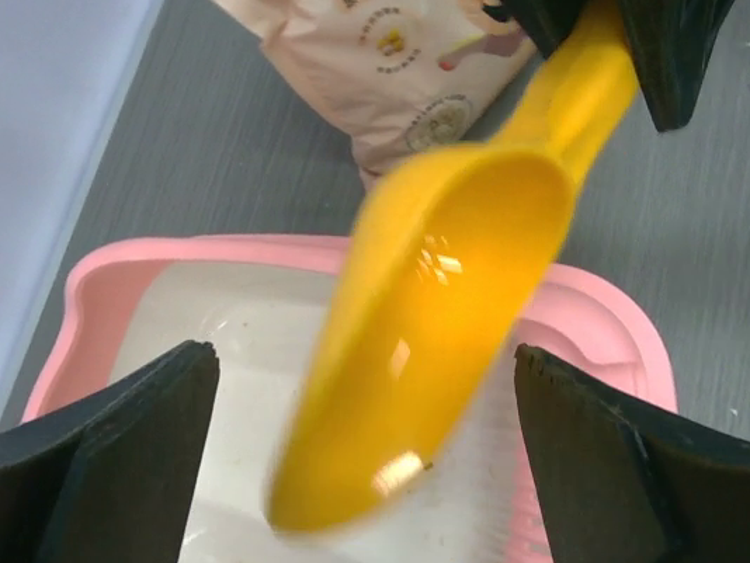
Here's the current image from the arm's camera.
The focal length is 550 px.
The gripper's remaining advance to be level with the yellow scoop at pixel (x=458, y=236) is 3.0 cm.
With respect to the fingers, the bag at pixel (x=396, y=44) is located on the right.
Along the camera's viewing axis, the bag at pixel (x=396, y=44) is 31.9 cm out.
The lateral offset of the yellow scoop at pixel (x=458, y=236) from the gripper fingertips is 2.6 cm to the right.
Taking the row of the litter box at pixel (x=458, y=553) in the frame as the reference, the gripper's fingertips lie above it.
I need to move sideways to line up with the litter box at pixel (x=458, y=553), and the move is 5.5 cm to the right.
